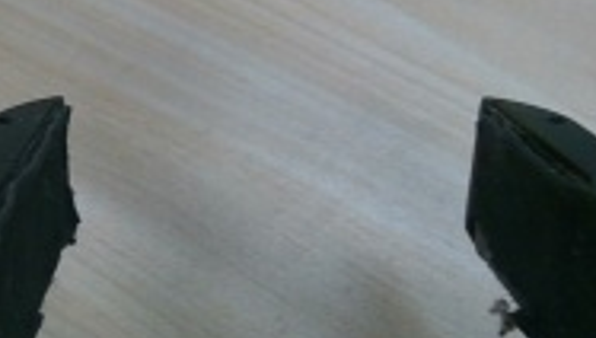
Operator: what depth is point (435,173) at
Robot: Relative to the camera, point (435,173) sits at a depth of 14.0 cm.
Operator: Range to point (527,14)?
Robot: The distance between the camera and point (527,14) comes out to 15.8 cm.
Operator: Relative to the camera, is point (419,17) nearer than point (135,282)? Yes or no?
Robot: No.
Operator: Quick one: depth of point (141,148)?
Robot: As far as I can tell, point (141,148) is 13.5 cm from the camera.
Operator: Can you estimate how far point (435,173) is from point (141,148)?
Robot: Going straight from point (141,148) to point (435,173) covers 5.8 cm.
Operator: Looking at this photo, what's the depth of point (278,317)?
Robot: The z-distance from the camera to point (278,317) is 12.5 cm.
